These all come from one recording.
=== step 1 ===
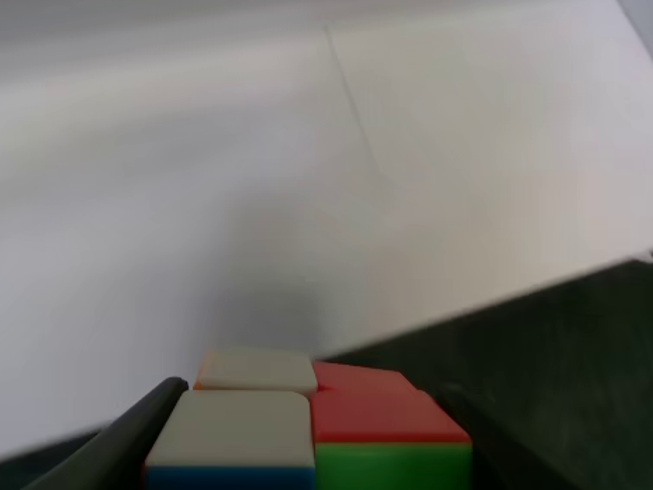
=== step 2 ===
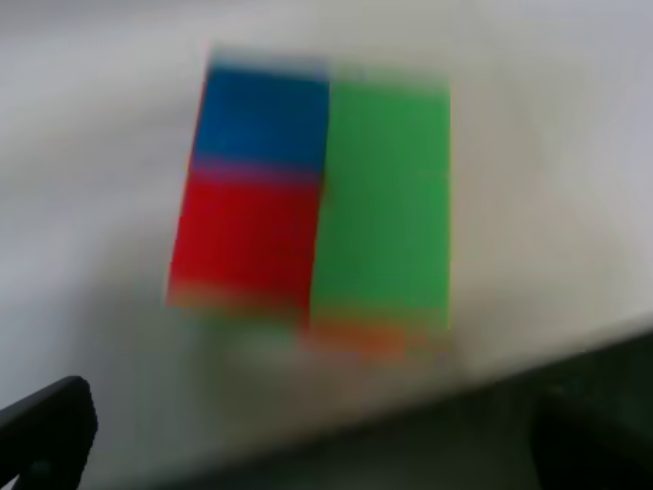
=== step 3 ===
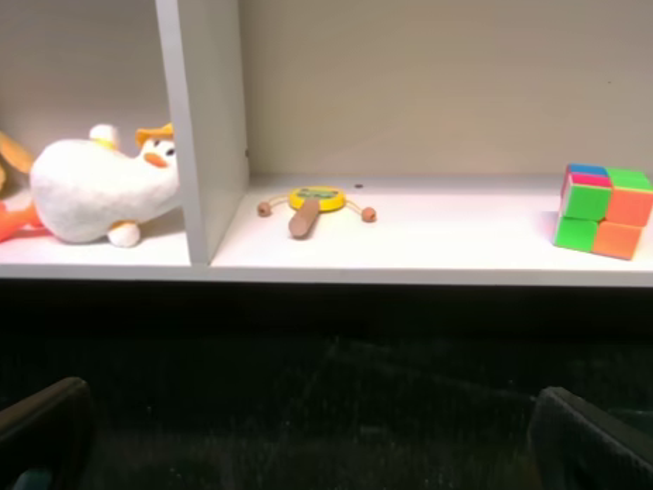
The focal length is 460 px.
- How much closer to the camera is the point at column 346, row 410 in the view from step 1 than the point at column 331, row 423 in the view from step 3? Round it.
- 23 cm
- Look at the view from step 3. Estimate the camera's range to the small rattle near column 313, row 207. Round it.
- 39 cm
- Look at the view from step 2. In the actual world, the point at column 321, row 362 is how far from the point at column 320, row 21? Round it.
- 12 cm
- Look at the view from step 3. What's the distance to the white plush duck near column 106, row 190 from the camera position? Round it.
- 33 cm
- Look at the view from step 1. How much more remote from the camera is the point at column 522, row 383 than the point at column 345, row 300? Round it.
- 9 cm
